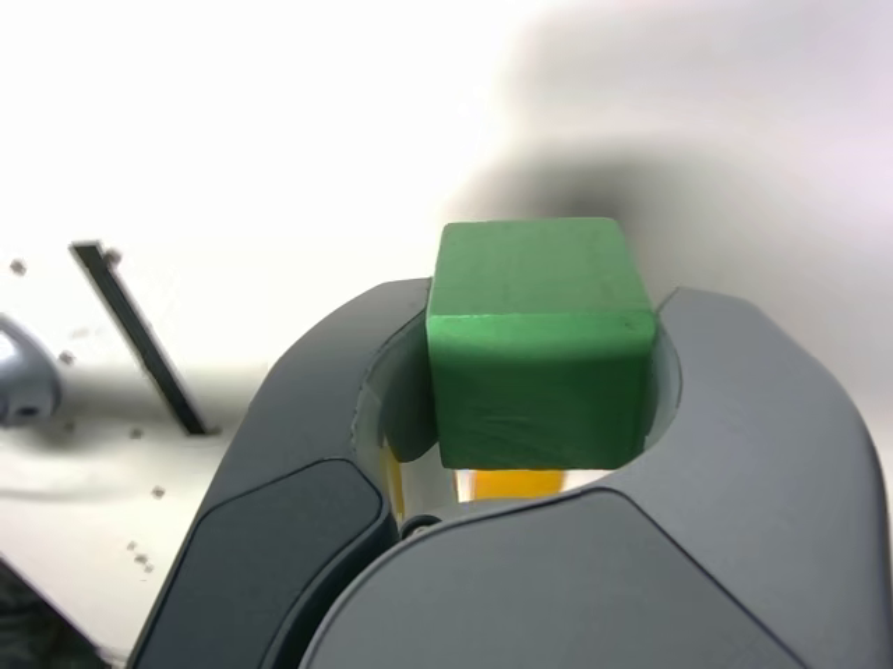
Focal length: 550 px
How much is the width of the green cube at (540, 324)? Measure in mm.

About 37 mm.

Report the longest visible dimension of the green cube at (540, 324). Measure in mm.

About 53 mm.

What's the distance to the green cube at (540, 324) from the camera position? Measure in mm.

About 92 mm.

